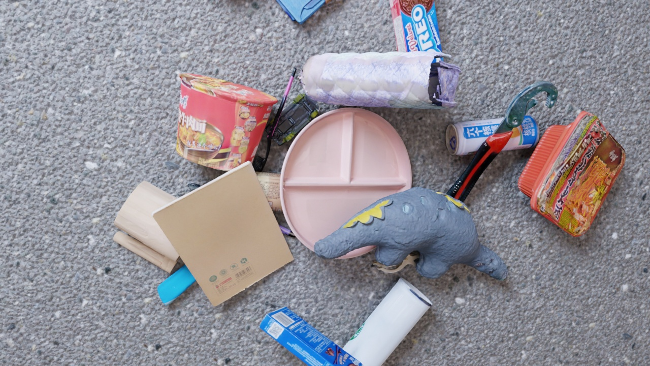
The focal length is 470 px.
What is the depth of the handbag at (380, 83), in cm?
64.2
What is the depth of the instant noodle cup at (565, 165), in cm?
73.8
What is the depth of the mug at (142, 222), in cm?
70.3
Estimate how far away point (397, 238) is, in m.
0.670
